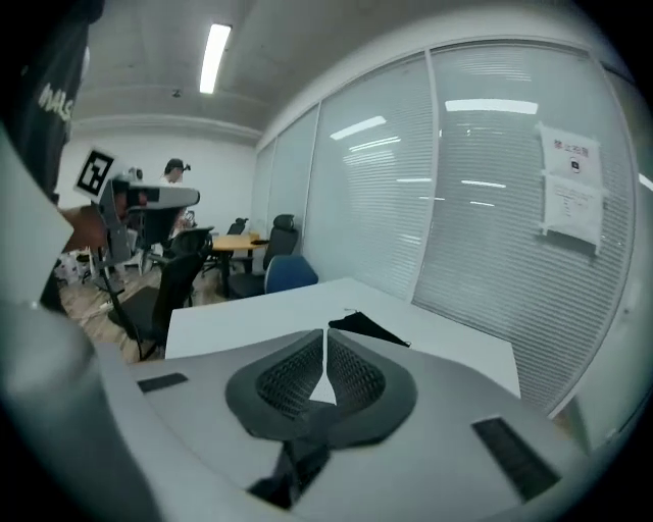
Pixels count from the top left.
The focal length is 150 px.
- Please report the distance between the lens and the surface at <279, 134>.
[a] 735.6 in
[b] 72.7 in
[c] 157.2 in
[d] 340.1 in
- [b] 72.7 in
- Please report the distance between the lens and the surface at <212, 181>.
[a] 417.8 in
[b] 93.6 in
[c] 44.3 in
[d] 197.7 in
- [b] 93.6 in
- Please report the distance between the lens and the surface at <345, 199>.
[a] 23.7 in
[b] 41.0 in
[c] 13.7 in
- [b] 41.0 in
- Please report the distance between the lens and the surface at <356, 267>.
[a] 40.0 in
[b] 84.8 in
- [a] 40.0 in
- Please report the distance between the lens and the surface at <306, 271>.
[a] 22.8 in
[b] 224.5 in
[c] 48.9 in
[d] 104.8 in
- [c] 48.9 in
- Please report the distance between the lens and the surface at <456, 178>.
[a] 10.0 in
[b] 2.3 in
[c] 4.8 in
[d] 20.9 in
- [d] 20.9 in
